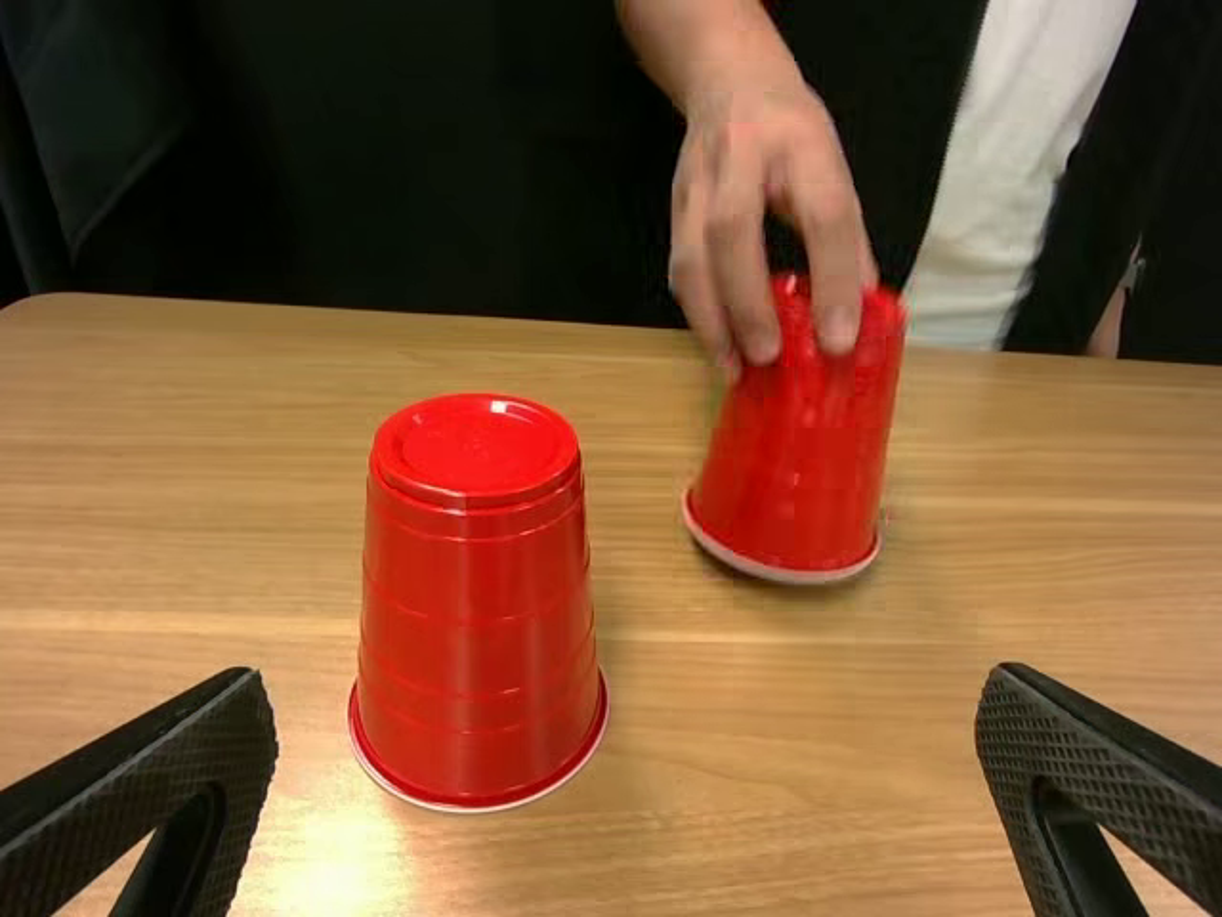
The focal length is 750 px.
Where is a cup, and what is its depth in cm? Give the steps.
Location: (478, 705)
Edges: (477, 394), (477, 810)
Span in the image = 810 − 394 = 416 px
True span ≈ 13.6 cm
Distance from the camera = focal length × true span ÷ span in the image = 750 × 13.6 ÷ 416 = 24.5 cm
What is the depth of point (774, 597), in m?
0.348
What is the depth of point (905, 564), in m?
0.378
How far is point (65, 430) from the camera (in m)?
0.411
